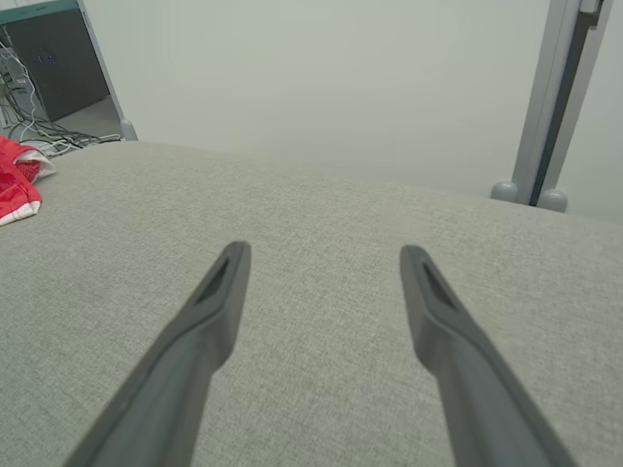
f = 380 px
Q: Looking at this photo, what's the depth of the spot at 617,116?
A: about 47.1cm
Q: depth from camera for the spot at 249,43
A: about 72.2cm
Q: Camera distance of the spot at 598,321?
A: about 21.0cm
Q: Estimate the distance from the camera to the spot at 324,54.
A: about 65.2cm
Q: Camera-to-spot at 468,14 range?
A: about 50.4cm
